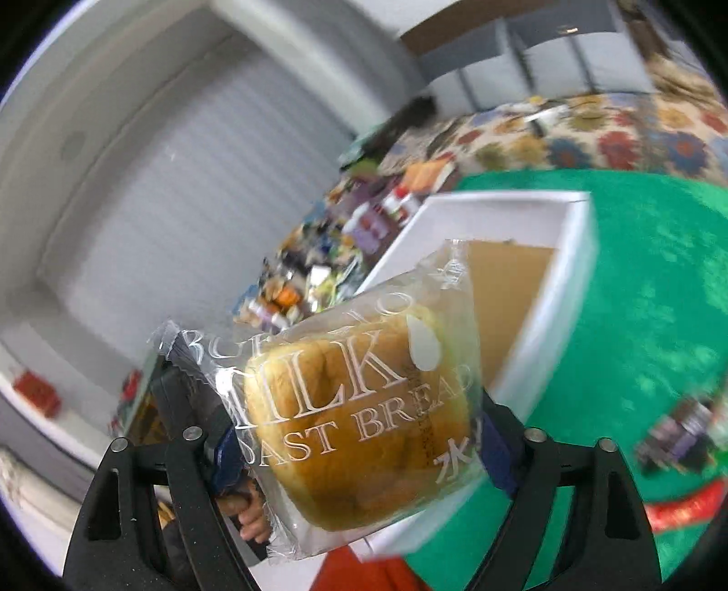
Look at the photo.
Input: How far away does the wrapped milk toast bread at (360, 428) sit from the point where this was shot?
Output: about 7.8 cm
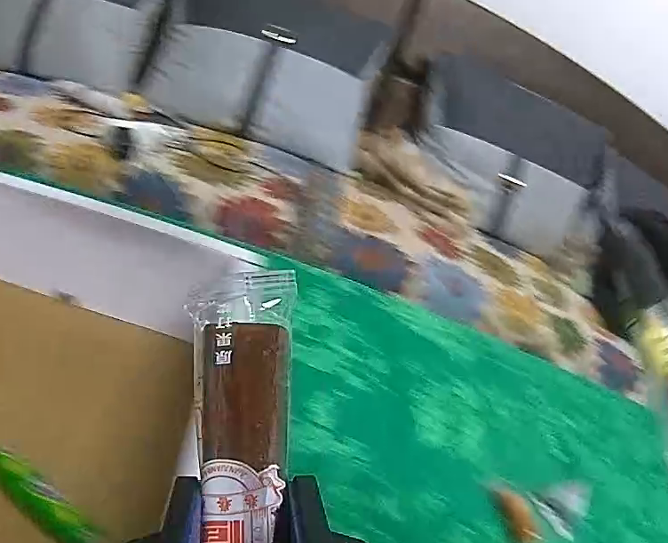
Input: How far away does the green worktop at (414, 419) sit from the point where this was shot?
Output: about 54.1 cm
